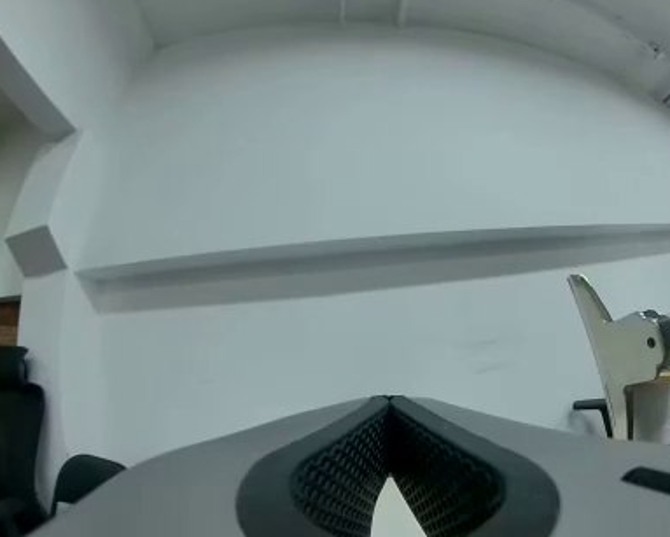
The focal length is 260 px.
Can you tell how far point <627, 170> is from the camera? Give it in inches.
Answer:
Approximately 36.4 in.
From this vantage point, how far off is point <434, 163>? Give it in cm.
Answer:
Approximately 98.1 cm.
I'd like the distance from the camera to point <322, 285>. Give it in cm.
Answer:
Approximately 104.9 cm.
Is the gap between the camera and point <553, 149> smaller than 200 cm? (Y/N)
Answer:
Y.
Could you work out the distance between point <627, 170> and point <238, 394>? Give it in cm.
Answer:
Approximately 232.1 cm.
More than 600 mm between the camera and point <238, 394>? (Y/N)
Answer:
Y.
